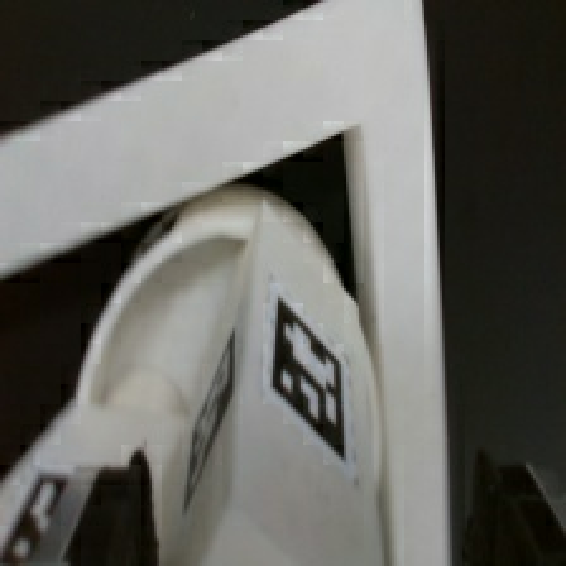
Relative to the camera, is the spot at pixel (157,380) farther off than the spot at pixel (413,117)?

yes

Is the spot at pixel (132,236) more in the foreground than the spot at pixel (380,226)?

no

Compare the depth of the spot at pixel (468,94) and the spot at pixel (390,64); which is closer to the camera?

the spot at pixel (390,64)

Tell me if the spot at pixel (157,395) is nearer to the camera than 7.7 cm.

no

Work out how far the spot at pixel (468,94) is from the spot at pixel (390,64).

roughly 4.9 cm

